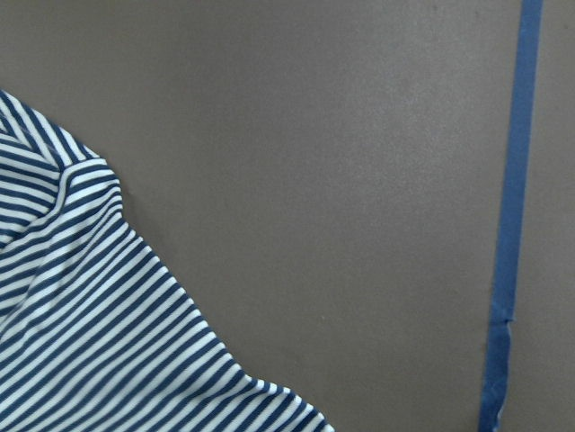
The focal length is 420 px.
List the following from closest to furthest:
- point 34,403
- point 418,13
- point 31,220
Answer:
point 34,403
point 31,220
point 418,13

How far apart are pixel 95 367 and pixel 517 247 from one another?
188 millimetres

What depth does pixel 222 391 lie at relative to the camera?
0.170 m

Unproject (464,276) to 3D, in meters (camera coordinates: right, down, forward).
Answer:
(0.078, 0.027, 0.184)

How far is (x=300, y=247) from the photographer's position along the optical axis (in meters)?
0.189

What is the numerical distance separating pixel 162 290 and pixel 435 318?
0.119m

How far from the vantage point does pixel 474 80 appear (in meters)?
0.204

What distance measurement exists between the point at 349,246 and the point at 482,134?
84 mm

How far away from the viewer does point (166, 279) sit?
7.07 inches

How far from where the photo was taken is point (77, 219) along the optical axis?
181 mm

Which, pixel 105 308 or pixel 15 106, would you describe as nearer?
pixel 105 308

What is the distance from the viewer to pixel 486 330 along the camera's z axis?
179 millimetres

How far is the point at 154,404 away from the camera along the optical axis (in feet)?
0.557

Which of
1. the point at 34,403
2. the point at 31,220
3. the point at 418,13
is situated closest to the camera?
the point at 34,403

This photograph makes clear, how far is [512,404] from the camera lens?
0.172 meters

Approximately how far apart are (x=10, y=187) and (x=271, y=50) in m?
0.142

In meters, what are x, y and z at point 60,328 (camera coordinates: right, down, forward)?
(-0.095, 0.047, 0.173)

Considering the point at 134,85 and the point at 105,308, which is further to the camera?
the point at 134,85

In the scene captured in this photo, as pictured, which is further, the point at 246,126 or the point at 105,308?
the point at 246,126

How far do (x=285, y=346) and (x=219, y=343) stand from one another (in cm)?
2.9

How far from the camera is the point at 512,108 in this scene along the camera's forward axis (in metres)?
0.199

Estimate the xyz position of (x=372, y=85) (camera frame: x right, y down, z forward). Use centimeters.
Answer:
(4.1, -6.3, 20.5)

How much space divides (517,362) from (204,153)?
16.7 centimetres
